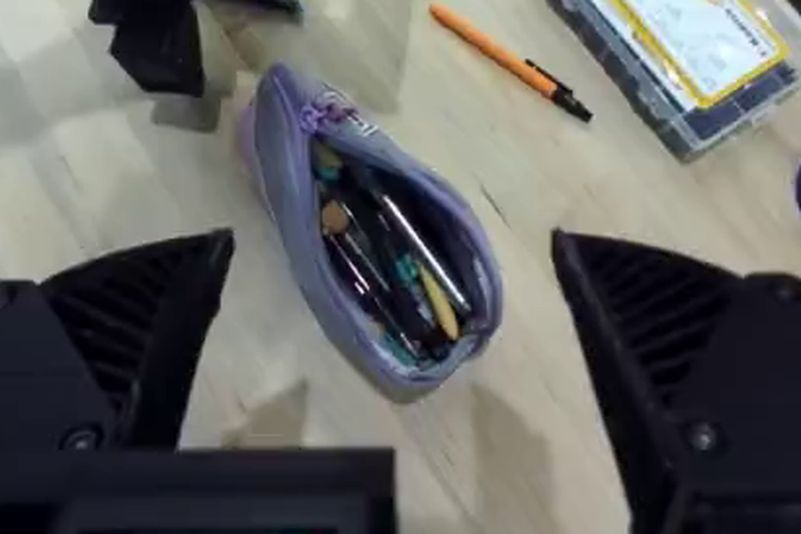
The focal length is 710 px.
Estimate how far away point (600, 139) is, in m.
0.523
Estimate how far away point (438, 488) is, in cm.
43.0
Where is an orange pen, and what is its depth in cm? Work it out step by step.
Position in the image: (522, 67)
Endpoints: (432, 4), (590, 116)
Size in pixels = √((590 − 432)² + (116 − 4)²) = 194 px
Physical size ≈ 14.4 cm
Depth = focal length × physical size ÷ size in pixels = 710 × 14.4 ÷ 194 = 52.7 cm
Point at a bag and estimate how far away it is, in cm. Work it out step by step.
Position in the image: (295, 110)
Endpoints: (258, 92), (467, 359)
Size in pixels = √((467 − 258)² + (359 − 92)²) = 339 px
Physical size ≈ 20.5 cm
Depth = focal length × physical size ÷ size in pixels = 710 × 20.5 ÷ 339 = 42.9 cm
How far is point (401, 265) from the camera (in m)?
0.446
